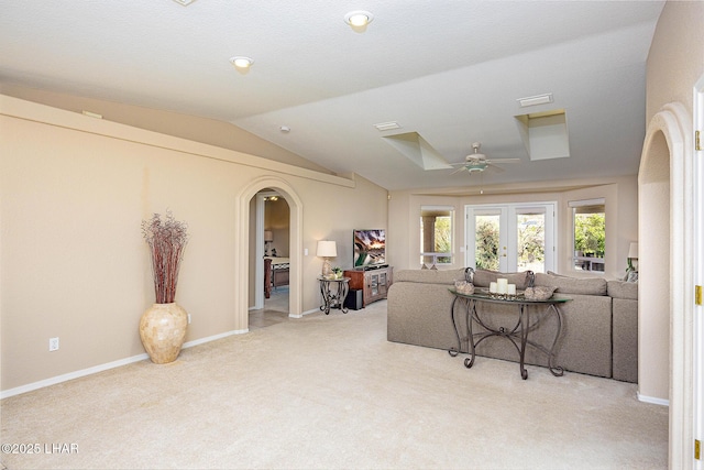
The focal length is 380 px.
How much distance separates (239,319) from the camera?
536 cm

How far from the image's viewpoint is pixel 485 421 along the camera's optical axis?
2.84m

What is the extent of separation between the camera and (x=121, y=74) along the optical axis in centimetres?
348

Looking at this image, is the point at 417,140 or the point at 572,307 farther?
the point at 417,140

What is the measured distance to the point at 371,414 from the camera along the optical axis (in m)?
2.94

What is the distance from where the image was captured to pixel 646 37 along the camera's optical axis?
3107mm

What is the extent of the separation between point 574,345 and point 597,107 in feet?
8.74

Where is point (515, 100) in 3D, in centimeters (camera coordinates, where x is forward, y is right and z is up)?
(434, 185, 152)

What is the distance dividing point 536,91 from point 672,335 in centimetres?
288

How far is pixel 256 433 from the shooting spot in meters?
2.68

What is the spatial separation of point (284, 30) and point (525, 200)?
7.03 meters

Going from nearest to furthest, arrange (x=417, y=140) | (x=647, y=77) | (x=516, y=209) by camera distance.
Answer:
(x=647, y=77), (x=417, y=140), (x=516, y=209)

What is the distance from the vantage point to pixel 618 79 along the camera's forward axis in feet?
12.4

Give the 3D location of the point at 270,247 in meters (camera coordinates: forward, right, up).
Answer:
(10.77, -2.30, -0.34)

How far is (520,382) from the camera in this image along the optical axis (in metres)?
3.58

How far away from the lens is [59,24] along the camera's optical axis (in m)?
2.59

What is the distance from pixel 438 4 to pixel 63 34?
264cm

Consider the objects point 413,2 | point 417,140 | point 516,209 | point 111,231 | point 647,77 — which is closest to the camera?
point 413,2

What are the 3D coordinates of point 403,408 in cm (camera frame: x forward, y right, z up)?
(303, 41, -138)

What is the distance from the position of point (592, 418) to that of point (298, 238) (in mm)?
4686

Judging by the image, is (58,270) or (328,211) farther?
(328,211)

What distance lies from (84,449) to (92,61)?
9.62 ft

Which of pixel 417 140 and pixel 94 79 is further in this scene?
pixel 417 140
